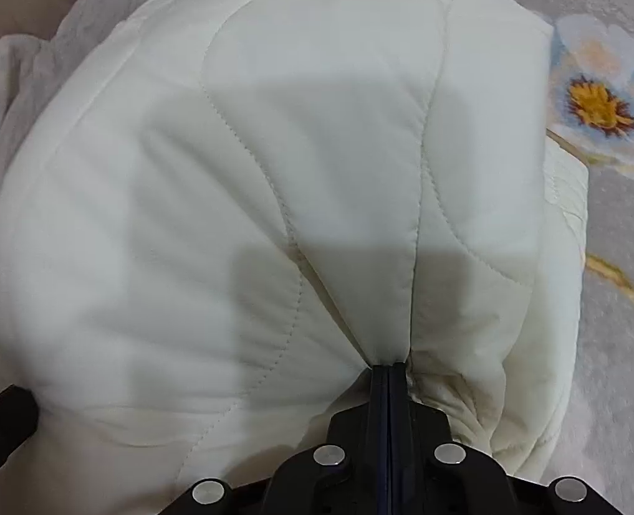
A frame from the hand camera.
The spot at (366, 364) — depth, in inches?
4.5 inches
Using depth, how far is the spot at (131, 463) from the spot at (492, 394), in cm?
11.6 centimetres
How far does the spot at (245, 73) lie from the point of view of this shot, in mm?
98 millimetres
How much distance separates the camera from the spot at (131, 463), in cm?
10.0 centimetres
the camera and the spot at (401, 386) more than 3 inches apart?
Yes
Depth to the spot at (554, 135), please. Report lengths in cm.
19.6 centimetres
